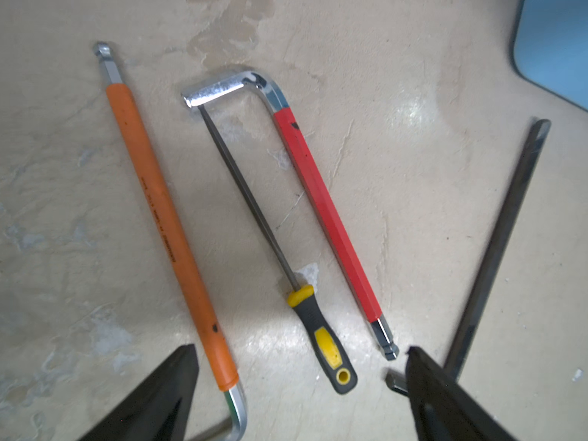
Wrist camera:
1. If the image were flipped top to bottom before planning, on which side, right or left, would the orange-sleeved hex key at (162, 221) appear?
Left
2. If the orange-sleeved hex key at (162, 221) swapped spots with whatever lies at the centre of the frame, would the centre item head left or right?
Left
